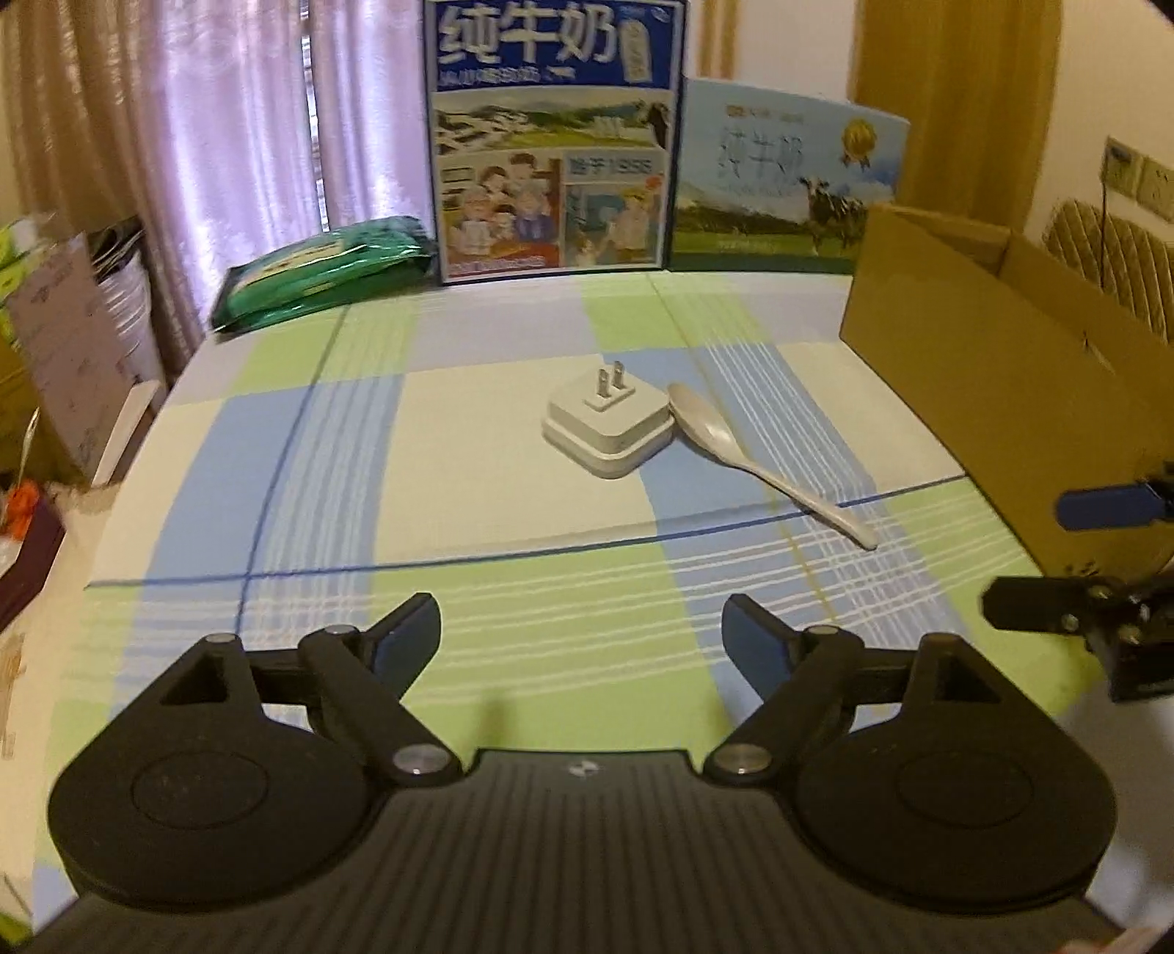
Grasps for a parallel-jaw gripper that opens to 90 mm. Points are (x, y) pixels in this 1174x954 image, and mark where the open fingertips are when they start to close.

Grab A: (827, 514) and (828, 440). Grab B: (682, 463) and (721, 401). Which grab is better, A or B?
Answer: B

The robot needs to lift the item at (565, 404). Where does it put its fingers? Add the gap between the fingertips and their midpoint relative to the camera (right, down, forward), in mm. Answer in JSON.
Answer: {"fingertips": [[539, 400], [677, 439]], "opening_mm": 87, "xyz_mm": [14, -29, 320]}

